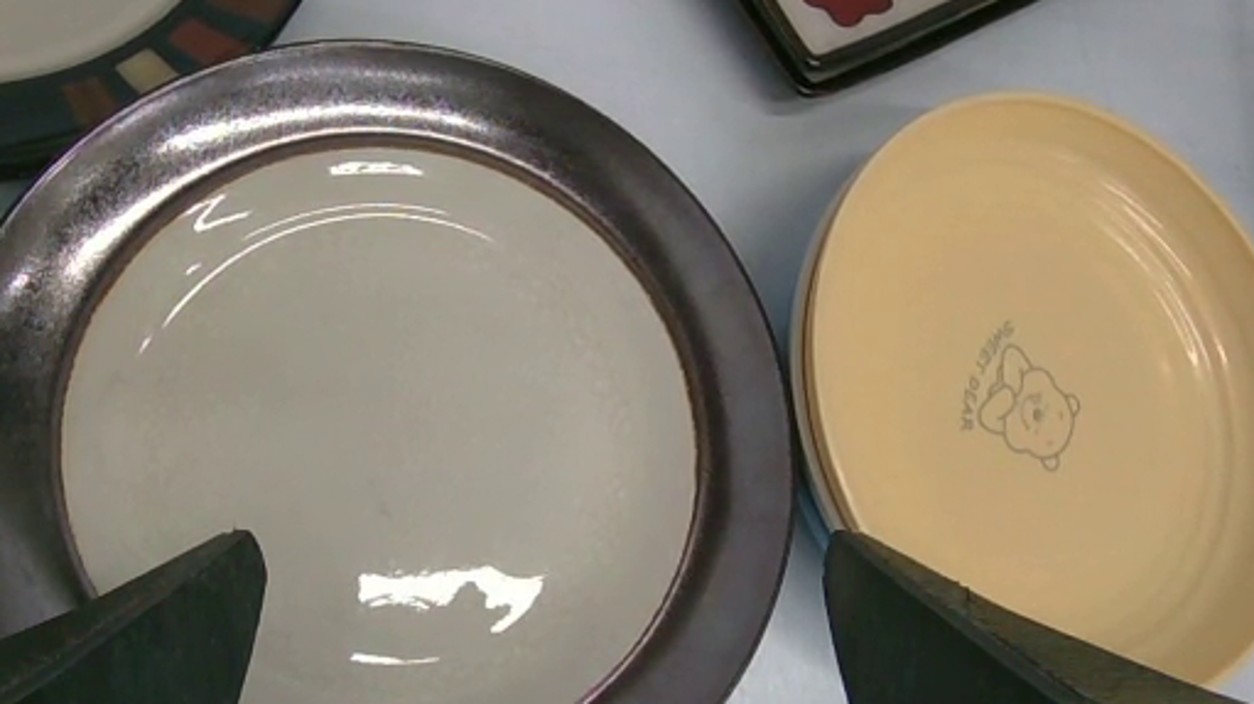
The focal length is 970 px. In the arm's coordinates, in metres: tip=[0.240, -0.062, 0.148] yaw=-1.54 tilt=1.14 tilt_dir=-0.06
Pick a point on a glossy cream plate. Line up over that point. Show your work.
Glossy cream plate: at (379, 361)
Going straight down, the gripper lands at: (458, 609)
Error right in the image ~ -0.024 m
Error up in the image ~ 0.068 m
Image right, in the arm's axes = (cos(yaw), sin(yaw)) = (cos(-1.54), sin(-1.54)) = (0.031, -1.000)
Image up, in the arm's axes = (-sin(yaw), cos(yaw)) = (1.000, 0.031)
Move = error right * image right + error up * image up = -0.024 * (0.031, -1.000) + 0.068 * (1.000, 0.031) = (0.067, 0.026) m
Goal = tip + move = (0.240, -0.062) + (0.067, 0.026) = (0.307, -0.036) m
Length of the move = sqrt(0.067**2 + 0.026**2) = 0.072 m
Lined up before the move (within 0.02 m)? 0.072 >= 0.02, so no
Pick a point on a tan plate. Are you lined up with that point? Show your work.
Tan plate: at (1061, 381)
Going straight down, the gripper lands at: (458, 609)
Error right in the image ~ 0.204 m
Error up in the image ~ 0.080 m
Image right, in the arm's axes = (cos(yaw), sin(yaw)) = (cos(-1.54), sin(-1.54)) = (0.031, -1.000)
Image up, in the arm's axes = (-sin(yaw), cos(yaw)) = (1.000, 0.031)
Move = error right * image right + error up * image up = 0.204 * (0.031, -1.000) + 0.080 * (1.000, 0.031) = (0.086, -0.202) m
Goal = tip + move = (0.240, -0.062) + (0.086, -0.202) = (0.326, -0.264) m
Length of the move = sqrt(0.086**2 + (-0.202)**2) = 0.220 m
Lined up (within 0.02 m)? 0.220 >= 0.02, so no
